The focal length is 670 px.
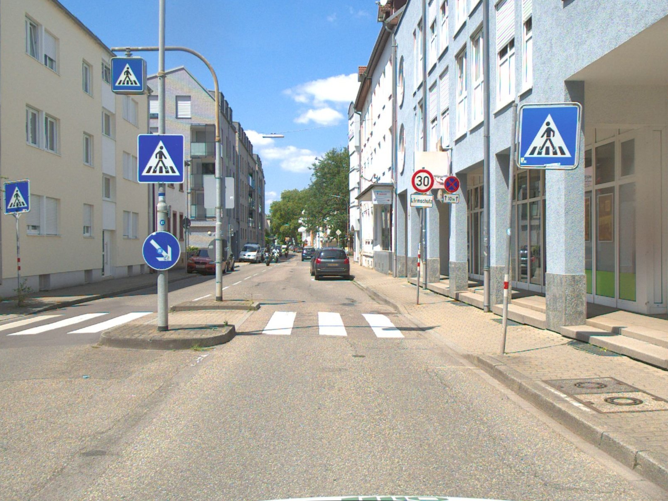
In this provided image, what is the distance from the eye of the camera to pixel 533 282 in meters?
17.1

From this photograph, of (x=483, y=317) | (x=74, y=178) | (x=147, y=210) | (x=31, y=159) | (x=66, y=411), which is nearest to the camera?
(x=66, y=411)

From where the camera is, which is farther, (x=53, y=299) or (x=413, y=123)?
(x=413, y=123)

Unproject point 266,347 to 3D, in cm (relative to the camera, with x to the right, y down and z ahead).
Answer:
(-104, 143, 1043)

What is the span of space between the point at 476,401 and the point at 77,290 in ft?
68.5

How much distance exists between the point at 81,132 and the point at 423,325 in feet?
61.2

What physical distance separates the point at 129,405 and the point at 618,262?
9.18 meters

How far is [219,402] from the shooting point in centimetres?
676

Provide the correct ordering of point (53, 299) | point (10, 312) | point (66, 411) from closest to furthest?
point (66, 411)
point (10, 312)
point (53, 299)

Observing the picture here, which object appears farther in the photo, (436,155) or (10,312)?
(436,155)

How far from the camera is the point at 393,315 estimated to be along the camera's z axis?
15.8 meters

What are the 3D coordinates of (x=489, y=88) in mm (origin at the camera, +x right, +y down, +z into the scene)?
(3535, -3512, 15180)

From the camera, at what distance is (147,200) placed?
37393 millimetres

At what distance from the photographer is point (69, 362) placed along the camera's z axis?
8994mm

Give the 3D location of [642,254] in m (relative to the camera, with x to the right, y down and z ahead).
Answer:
(5.31, 0.06, 11.40)

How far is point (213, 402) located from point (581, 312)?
660 centimetres

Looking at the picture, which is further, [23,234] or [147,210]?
[147,210]

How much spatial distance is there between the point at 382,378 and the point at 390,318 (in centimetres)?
700

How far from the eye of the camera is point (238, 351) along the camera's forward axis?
993 centimetres

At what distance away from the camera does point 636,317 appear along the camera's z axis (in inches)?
420

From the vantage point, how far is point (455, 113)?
18.8 meters

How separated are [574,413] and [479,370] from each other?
2721 millimetres

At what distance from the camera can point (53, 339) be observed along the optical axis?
11271 mm
